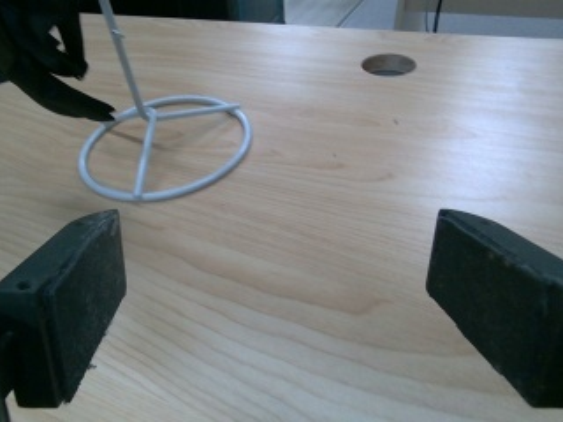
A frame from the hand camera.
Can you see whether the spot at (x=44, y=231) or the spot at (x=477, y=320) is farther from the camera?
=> The spot at (x=44, y=231)
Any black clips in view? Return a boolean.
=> True
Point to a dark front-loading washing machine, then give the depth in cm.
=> I'd need a view that shows the dark front-loading washing machine, and this one doesn't.
